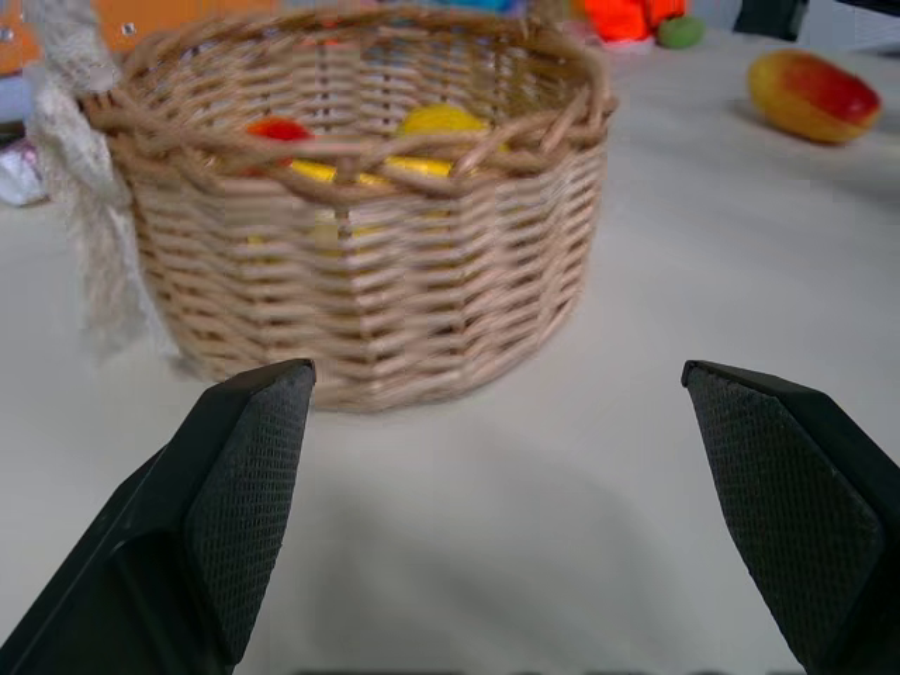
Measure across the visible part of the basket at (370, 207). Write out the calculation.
Physical span ~ 16.3 cm
Edge pixels: (135, 227), (601, 189)
Span in the image = sqrt((601 - 135)**2 + (227 - 189)**2) = 468 px
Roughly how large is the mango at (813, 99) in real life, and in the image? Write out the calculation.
Physical span ~ 10.2 cm
Edge pixels: (748, 71), (872, 124)
Span in the image = sqrt((872 - 748)**2 + (124 - 71)**2) = 135 px
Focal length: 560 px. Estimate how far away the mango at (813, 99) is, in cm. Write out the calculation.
Depth = focal length * physical span / span in the image = 560 * 10.2 / 135 = 42.3 cm
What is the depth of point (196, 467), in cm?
6.5
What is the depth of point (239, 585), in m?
0.070
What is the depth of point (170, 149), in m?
0.154
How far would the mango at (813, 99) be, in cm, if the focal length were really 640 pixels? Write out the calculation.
Depth = focal length * physical span / span in the image = 640 * 10.2 / 135 = 48.4 cm
